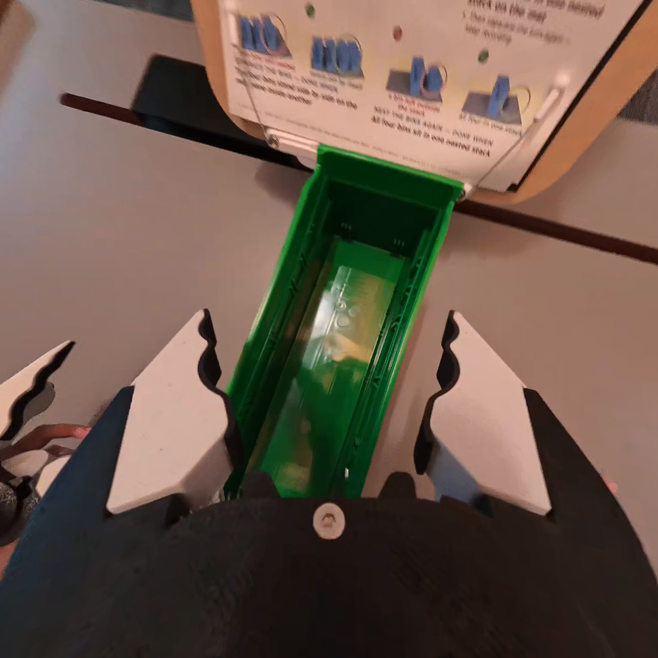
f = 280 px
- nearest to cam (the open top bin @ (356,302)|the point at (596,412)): the open top bin @ (356,302)
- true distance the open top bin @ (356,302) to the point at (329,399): 10 cm
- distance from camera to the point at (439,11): 19 cm
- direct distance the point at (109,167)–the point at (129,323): 24 cm
